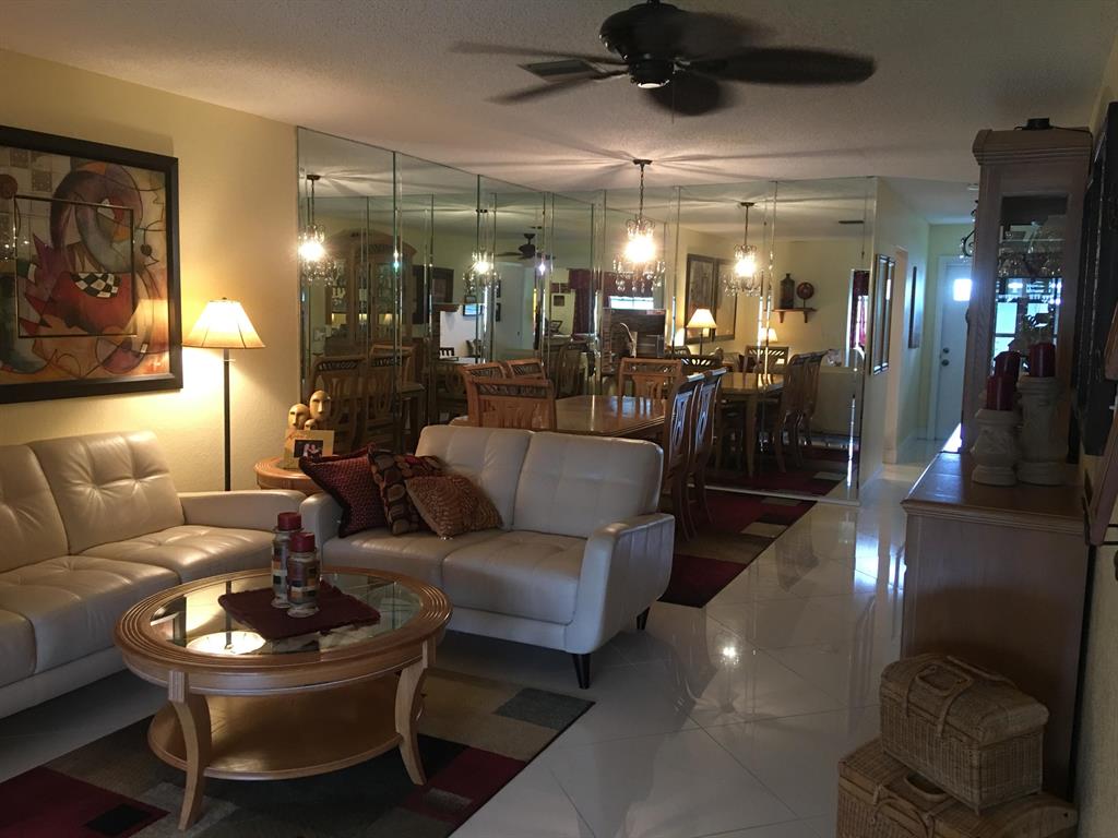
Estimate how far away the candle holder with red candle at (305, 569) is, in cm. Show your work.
Edge pixels: (303, 530), (303, 617)
True size ≈ 27.8 cm
Apparent size = 617 − 530 = 87 px
Focal length ≈ 940 px
Depth = focal length × true size ÷ apparent size = 940 × 27.8 ÷ 87 = 300.4 cm
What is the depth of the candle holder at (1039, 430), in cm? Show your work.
Edge pixels: (1042, 377), (1042, 485)
True size ≈ 37.4 cm
Apparent size = 485 − 377 = 108 px
Depth = focal length × true size ÷ apparent size = 940 × 37.4 ÷ 108 = 325.5 cm
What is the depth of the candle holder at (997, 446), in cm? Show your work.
Edge pixels: (996, 409), (992, 485)
True size ≈ 26.2 cm
Apparent size = √((996 − 992)² + (485 − 409)²) = 76 px
Depth = focal length × true size ÷ apparent size = 940 × 26.2 ÷ 76 = 324.1 cm
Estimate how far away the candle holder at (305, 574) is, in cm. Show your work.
Edge pixels: (303, 530), (303, 617)
True size ≈ 27.6 cm
Apparent size = 617 − 530 = 87 px
Depth = focal length × true size ÷ apparent size = 940 × 27.6 ÷ 87 = 298.2 cm
